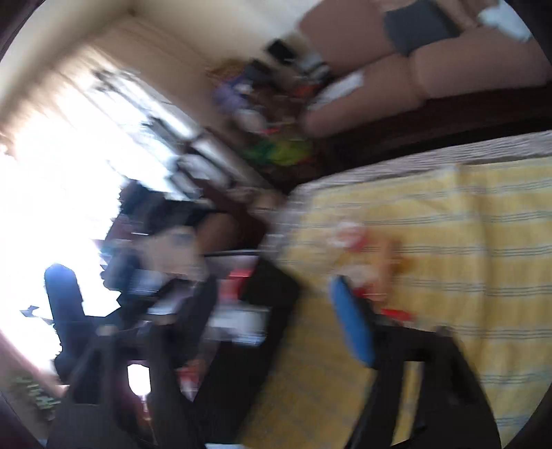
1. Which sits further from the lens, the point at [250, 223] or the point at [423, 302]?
Looks like the point at [250, 223].
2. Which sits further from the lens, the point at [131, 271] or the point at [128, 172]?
Looks like the point at [128, 172].
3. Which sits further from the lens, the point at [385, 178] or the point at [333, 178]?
Looks like the point at [333, 178].
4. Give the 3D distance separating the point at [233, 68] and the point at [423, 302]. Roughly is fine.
Looks like 2035 millimeters.
